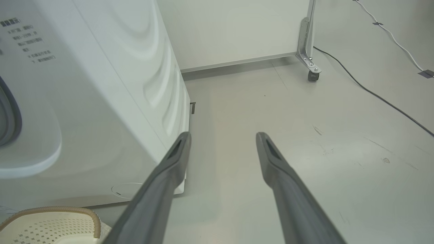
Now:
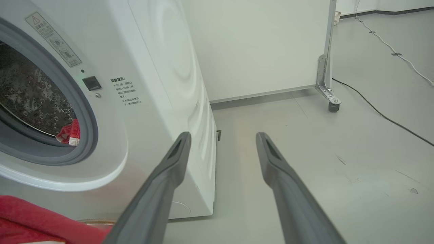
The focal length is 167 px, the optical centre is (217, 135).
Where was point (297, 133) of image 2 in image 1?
[275, 105]
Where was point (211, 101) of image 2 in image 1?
[182, 70]
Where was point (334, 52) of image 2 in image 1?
[317, 19]
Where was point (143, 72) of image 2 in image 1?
[48, 8]
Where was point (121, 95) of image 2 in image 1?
[24, 48]
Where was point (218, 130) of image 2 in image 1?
[192, 103]
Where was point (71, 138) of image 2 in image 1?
out of view
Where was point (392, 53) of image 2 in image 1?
[373, 22]
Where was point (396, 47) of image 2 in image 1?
[377, 17]
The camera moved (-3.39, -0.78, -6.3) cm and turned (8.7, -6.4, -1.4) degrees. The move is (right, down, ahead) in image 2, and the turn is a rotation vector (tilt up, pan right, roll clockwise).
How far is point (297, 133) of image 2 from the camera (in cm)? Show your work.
Same point in image 1: (275, 105)
Lens distortion: small
Without the rotation = (275, 105) rotated by (-8.7, 6.4, 1.4) degrees = (296, 132)
Parallax in x = 296 - 297 = -1 px, too small to triangulate
Depth by eye ~ 77.3 cm
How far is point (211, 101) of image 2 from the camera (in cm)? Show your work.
Same point in image 1: (182, 70)
Lens distortion: small
Without the rotation = (182, 70) rotated by (-8.7, 6.4, 1.4) degrees = (203, 98)
Parallax in x = 203 - 211 = -8 px, too small to triangulate
Depth by eye ~ 99.6 cm
